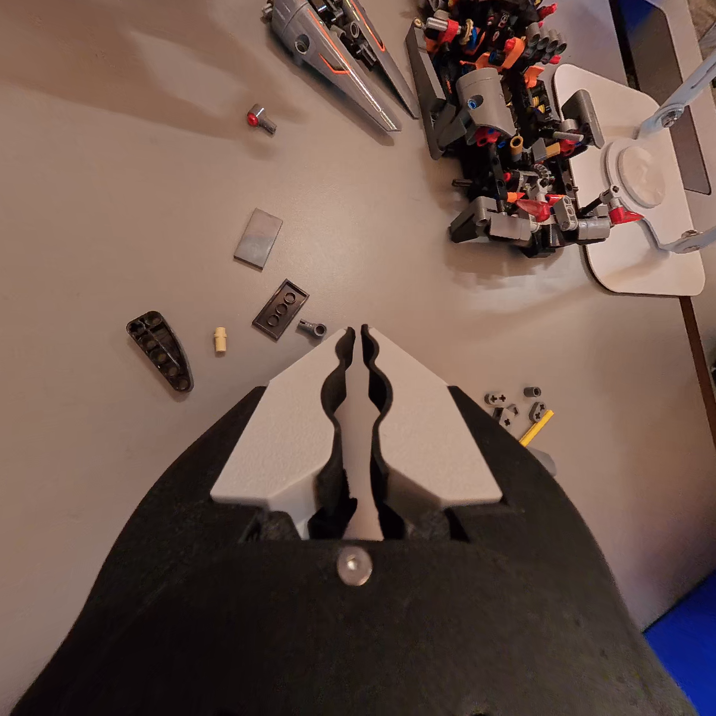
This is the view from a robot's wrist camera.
Pixel x=587, y=54 is farther from the camera than pixel x=458, y=15 by 9.0 cm.
A string stretched from pixel x=222, y=44 to pixel x=587, y=54 would measure 36.1 cm.
Measured from the camera, pixel x=222, y=44 is 17.9 cm away.
Seen from the camera, pixel x=128, y=142 lies at a depth of 15.4 cm.
Pixel x=267, y=300 appears at a camera distance of 16.5 cm.
From where the picture was taken, pixel x=530, y=203 is about 17.0 cm away.
The depth of pixel x=59, y=362 is 13.1 cm.
